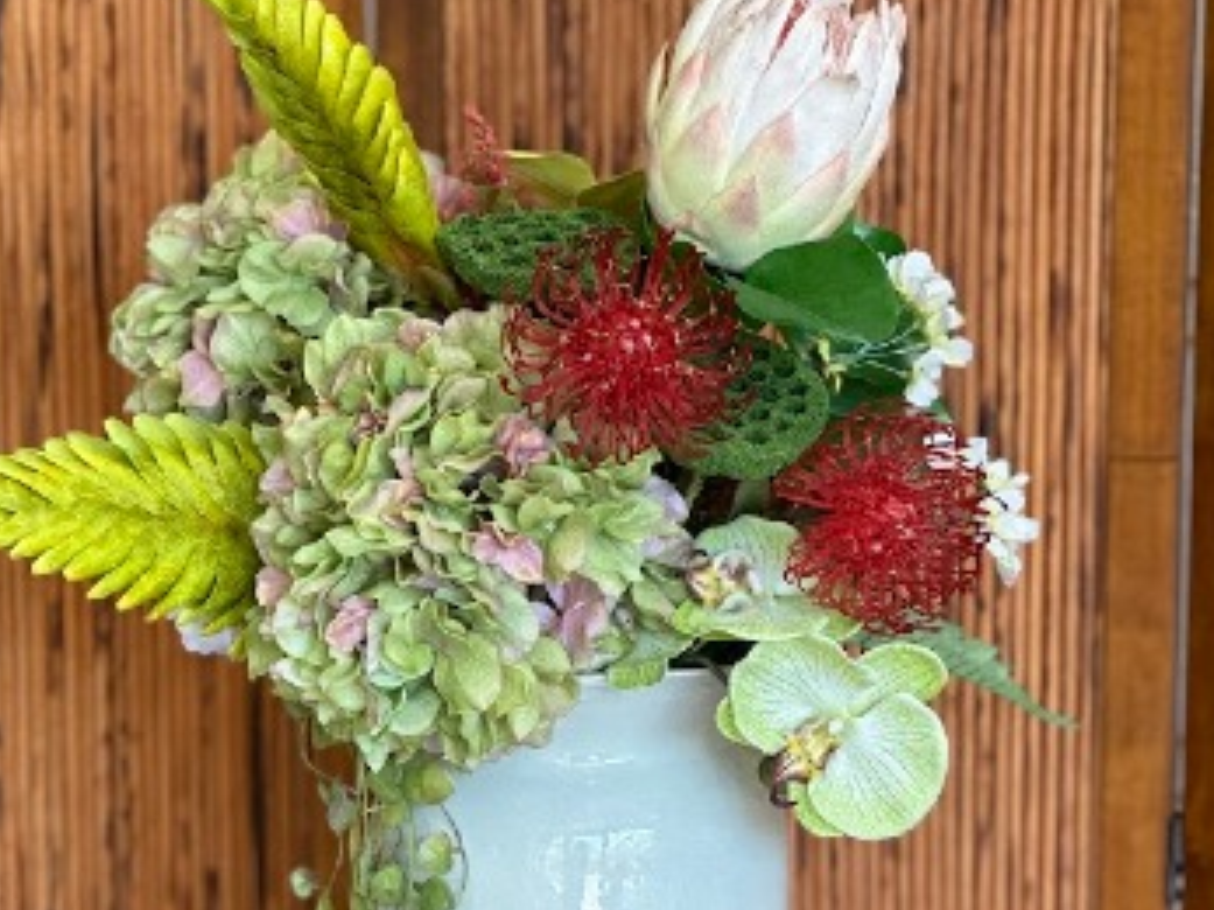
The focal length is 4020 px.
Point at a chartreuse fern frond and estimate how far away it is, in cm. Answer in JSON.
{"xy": [124, 512], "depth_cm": 143.1}
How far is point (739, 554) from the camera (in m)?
1.42
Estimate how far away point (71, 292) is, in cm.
169.2
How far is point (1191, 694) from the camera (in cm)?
179.0
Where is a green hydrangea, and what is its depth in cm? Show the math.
Pixel: (449, 551)
Opposite edges: (306, 351), (565, 708)
Apparent span = √((565 − 306)² + (708 − 351)²) = 441 px
Real span ≈ 15.2 cm
Depth = focal length × real span / apparent span = 4020 × 15.2 / 441 = 138.6 cm
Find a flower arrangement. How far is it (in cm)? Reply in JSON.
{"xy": [537, 477], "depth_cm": 137.6}
